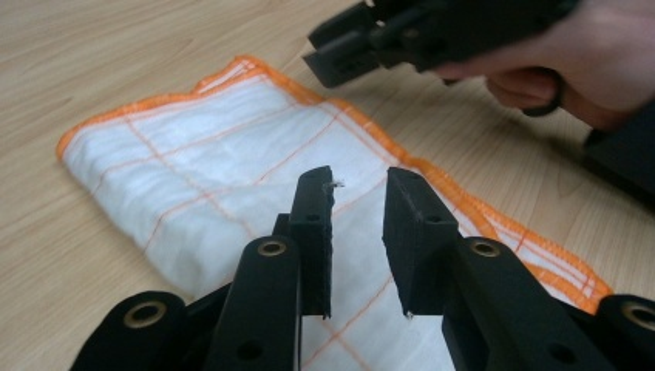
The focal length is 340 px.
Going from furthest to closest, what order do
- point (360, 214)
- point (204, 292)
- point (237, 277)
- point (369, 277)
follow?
point (360, 214)
point (369, 277)
point (204, 292)
point (237, 277)

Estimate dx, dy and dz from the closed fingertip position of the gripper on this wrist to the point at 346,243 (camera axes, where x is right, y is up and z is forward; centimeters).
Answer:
(0.0, -2.2, 6.0)

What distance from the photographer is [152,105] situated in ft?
0.66

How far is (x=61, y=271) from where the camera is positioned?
6.05 inches

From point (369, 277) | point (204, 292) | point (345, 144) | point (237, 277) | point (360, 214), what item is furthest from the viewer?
point (345, 144)

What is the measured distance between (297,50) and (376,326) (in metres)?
0.22

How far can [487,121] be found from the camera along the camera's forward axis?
23.9 centimetres

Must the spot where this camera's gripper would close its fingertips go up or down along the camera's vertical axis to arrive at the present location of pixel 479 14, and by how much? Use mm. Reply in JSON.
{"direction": "up", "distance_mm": 78}

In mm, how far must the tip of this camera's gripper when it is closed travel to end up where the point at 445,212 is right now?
39

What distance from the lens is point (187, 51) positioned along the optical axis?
0.853ft

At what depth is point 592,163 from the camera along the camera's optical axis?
0.729ft

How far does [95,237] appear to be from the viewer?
0.540 ft

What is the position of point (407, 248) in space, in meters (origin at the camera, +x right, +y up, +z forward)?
(0.019, -0.015, 0.082)

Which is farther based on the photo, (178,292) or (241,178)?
(241,178)

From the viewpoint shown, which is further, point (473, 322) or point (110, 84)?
point (110, 84)

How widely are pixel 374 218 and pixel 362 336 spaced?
0.06 m

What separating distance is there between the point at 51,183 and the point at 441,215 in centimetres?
20.5

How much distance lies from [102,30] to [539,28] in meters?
0.31

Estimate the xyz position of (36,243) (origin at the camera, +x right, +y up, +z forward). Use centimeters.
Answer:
(-14.1, -2.8, 16.1)

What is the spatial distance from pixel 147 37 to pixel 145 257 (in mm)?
195

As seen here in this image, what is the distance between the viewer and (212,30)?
281 mm

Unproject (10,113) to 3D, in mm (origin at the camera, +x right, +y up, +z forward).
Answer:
(-199, 45, 208)

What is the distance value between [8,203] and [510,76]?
0.896 ft

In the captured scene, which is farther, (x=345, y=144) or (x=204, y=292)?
(x=345, y=144)

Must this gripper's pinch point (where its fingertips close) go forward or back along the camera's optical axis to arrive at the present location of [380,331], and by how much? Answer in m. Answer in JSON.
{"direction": "forward", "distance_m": 0.036}

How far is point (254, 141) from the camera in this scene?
0.20 m

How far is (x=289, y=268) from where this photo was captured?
0.218ft
